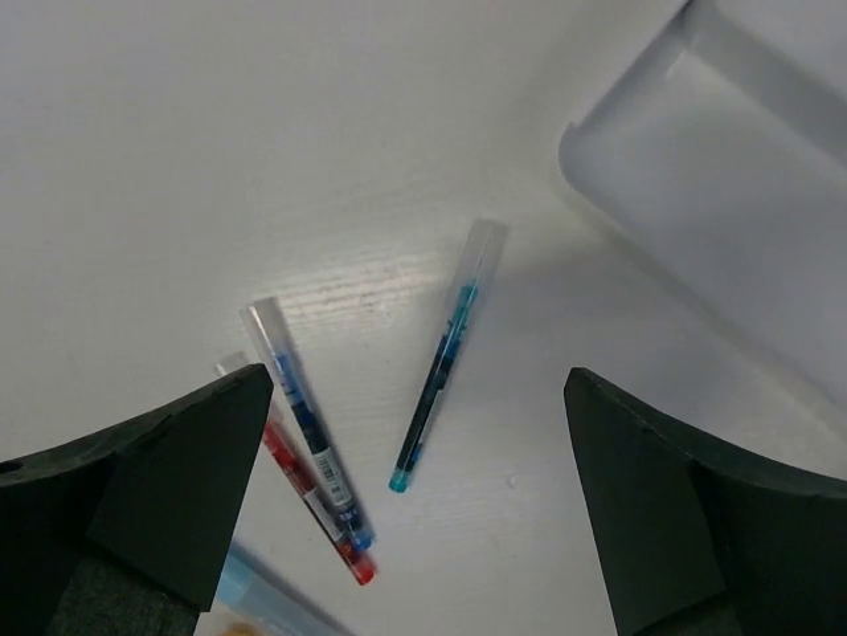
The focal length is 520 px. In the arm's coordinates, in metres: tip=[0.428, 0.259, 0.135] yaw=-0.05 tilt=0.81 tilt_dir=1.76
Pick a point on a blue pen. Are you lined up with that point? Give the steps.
Blue pen: at (481, 255)
Spot straight below the gripper: (477, 334)
Offset right in the image ~ 0.002 m
Offset up in the image ~ 0.038 m
Image right, in the arm's axes = (cos(yaw), sin(yaw)) = (cos(-0.05), sin(-0.05)) = (0.999, -0.050)
Image up, in the arm's axes = (-sin(yaw), cos(yaw)) = (0.050, 0.999)
Move = offset right * image right + offset up * image up = 0.002 * (0.999, -0.050) + 0.038 * (0.050, 0.999) = (0.004, 0.038) m
Goal = tip + move = (0.428, 0.259) + (0.004, 0.038) = (0.432, 0.297) m
Length of the move = sqrt(0.004**2 + 0.038**2) = 0.038 m
Lined up (within 0.02 m)? 0.038 >= 0.02, so no
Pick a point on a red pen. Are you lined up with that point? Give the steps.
Red pen: at (301, 477)
Spot straight below the gripper: (477, 334)
Offset right in the image ~ -0.092 m
Offset up in the image ~ -0.080 m
Image right, in the arm's axes = (cos(yaw), sin(yaw)) = (cos(-0.05), sin(-0.05)) = (0.999, -0.050)
Image up, in the arm's axes = (-sin(yaw), cos(yaw)) = (0.050, 0.999)
Move = offset right * image right + offset up * image up = -0.092 * (0.999, -0.050) + (-0.080) * (0.050, 0.999) = (-0.096, -0.075) m
Goal = tip + move = (0.428, 0.259) + (-0.096, -0.075) = (0.332, 0.184) m
Length of the move = sqrt((-0.096)**2 + (-0.075)**2) = 0.122 m
Lined up (within 0.02 m)? 0.122 >= 0.02, so no
